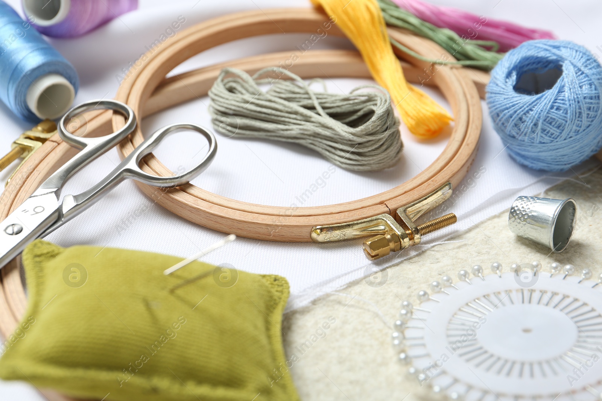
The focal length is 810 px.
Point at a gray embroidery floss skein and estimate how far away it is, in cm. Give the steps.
Pixel: (308, 118)
Endpoints: (209, 93), (400, 139)
Span in pixels = √((400 - 209)² + (139 - 93)²) = 196 px
Actual span ≈ 7.5 cm
Depth = focal length · actual span / span in pixels = 810 · 7.5 / 196 = 31.0 cm
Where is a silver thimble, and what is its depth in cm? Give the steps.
Pixel: (543, 220)
Endpoints: (508, 214), (574, 226)
Span in pixels = √((574 - 508)² + (226 - 214)²) = 67 px
Actual span ≈ 2.2 cm
Depth = focal length · actual span / span in pixels = 810 · 2.2 / 67 = 26.6 cm
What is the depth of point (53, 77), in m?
0.318
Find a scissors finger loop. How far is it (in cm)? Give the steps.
Pixel: (153, 145)
Endpoints: (128, 171), (216, 142)
Span in pixels = √((216 - 128)² + (171 - 142)²) = 93 px
Actual span ≈ 3.2 cm
Depth = focal length · actual span / span in pixels = 810 · 3.2 / 93 = 27.9 cm
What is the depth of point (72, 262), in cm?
24.1
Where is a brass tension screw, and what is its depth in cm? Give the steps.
Pixel: (395, 240)
Endpoints: (364, 251), (456, 217)
Span in pixels = √((456 - 364)² + (251 - 217)²) = 98 px
Actual span ≈ 3.3 cm
Depth = focal length · actual span / span in pixels = 810 · 3.3 / 98 = 27.3 cm
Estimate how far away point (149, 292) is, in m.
0.235
